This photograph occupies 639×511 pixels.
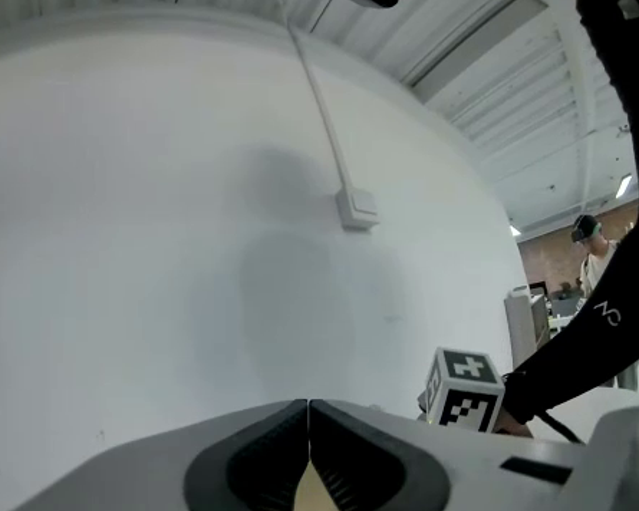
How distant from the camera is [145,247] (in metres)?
0.274

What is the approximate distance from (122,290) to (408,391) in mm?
577

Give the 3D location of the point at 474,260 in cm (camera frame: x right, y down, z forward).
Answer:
(63.3, 0.1, 79.3)

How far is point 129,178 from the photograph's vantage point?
0.297 meters

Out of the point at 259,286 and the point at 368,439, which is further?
the point at 259,286

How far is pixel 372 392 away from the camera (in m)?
0.366

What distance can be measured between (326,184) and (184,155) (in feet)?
1.015

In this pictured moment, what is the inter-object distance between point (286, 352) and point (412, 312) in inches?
13.45

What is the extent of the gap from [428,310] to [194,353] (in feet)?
1.803

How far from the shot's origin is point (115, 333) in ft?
0.689

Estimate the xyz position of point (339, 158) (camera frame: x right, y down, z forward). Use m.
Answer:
(0.055, -0.265, 0.582)

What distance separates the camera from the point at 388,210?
60.1 cm

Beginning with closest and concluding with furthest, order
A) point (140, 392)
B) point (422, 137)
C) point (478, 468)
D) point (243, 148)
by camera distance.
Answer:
point (478, 468) < point (140, 392) < point (243, 148) < point (422, 137)

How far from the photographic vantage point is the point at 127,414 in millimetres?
174

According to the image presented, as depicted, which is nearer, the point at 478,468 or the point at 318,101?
the point at 478,468

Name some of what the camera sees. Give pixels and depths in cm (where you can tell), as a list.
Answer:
- small box (356, 207): 47.0 cm
- cable (326, 122)

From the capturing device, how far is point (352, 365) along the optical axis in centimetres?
36.8

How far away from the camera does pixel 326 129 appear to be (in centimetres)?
61.4
